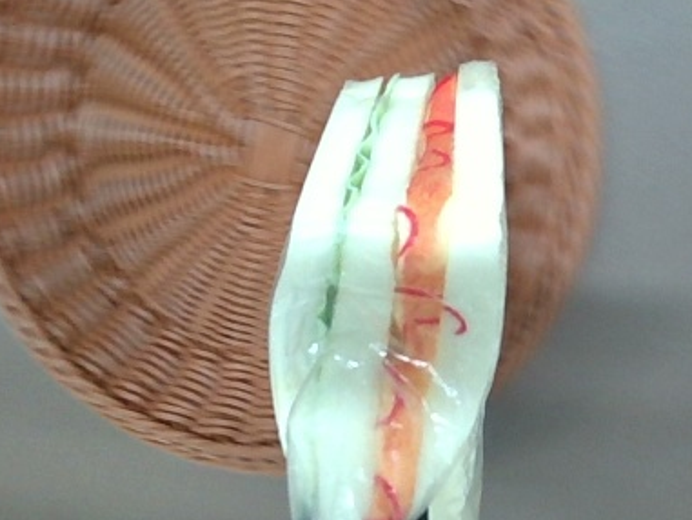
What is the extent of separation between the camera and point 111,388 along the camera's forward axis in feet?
1.16

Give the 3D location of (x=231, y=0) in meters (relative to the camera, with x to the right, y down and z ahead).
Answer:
(-0.053, -0.122, 0.344)

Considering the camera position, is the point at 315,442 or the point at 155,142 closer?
the point at 315,442

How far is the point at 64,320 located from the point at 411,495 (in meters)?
0.28

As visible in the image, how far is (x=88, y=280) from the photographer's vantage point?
0.38m

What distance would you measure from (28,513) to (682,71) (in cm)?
43.3

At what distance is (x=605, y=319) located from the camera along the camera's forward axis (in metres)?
0.34

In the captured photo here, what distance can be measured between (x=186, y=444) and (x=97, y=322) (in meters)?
0.08

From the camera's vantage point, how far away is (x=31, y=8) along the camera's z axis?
1.116ft

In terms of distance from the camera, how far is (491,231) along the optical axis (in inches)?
6.16

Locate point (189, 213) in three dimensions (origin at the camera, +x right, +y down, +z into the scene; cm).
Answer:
(-7.8, -2.3, 36.7)

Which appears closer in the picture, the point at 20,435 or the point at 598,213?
the point at 598,213

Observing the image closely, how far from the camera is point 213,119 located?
35.6 cm

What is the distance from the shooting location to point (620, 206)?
13.12 inches

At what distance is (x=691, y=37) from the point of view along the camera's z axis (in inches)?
12.43

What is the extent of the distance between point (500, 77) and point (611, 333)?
0.14 m

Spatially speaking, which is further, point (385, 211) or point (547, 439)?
point (547, 439)

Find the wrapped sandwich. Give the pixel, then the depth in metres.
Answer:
(396, 330), 0.145 metres
